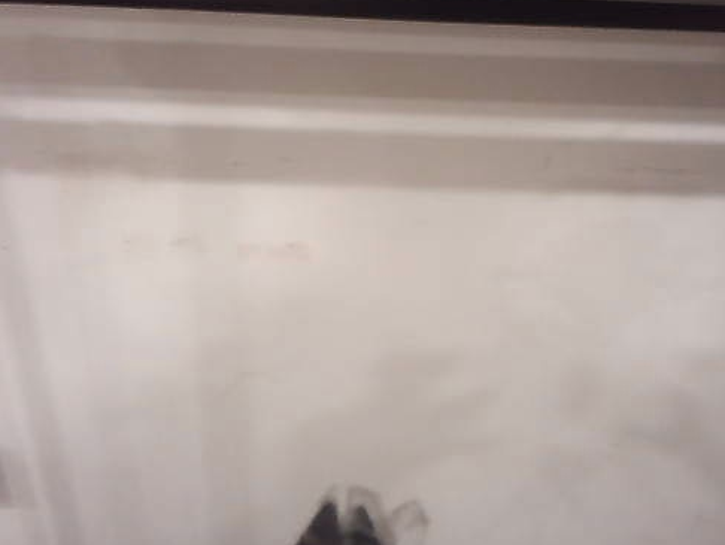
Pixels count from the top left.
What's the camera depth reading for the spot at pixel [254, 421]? Depth: 501 mm.
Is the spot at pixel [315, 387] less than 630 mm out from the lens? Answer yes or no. yes
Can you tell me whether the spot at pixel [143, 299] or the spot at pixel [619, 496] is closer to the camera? It looks like the spot at pixel [143, 299] is nearer.
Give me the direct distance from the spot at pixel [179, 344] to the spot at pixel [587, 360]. Best guess: 282 mm.
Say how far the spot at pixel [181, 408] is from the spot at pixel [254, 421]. About 52 mm apart.
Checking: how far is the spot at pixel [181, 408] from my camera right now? Roughly 498 mm from the viewpoint.
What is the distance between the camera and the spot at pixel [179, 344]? Its depth is about 472 mm.
